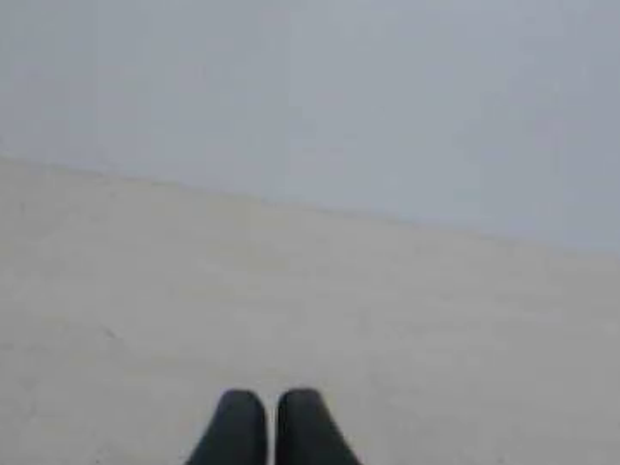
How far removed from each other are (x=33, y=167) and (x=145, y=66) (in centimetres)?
12.8

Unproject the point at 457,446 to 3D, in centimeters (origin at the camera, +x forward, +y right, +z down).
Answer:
(45.7, 7.9, 11.5)

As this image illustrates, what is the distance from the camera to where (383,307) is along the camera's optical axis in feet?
1.89

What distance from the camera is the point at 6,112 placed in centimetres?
65.1

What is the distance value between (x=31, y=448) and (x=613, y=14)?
0.49 meters

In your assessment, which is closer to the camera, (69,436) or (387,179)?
(69,436)

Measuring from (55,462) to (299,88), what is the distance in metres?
0.35

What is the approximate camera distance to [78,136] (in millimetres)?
662

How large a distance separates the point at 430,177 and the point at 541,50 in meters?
0.13

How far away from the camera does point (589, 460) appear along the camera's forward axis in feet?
1.54

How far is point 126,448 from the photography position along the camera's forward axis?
0.41 metres

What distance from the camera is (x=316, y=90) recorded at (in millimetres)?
645

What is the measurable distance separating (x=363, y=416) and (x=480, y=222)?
0.928 feet

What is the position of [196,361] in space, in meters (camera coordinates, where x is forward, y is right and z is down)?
(0.481, -0.065, 0.073)

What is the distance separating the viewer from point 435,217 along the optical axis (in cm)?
69.8

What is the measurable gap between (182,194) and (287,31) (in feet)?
0.51

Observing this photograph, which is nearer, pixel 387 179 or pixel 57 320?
pixel 57 320

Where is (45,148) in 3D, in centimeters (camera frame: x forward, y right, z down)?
(66.6, -21.0, -6.7)

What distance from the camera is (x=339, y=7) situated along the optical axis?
0.61 metres

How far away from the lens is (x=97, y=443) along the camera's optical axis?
1.334ft
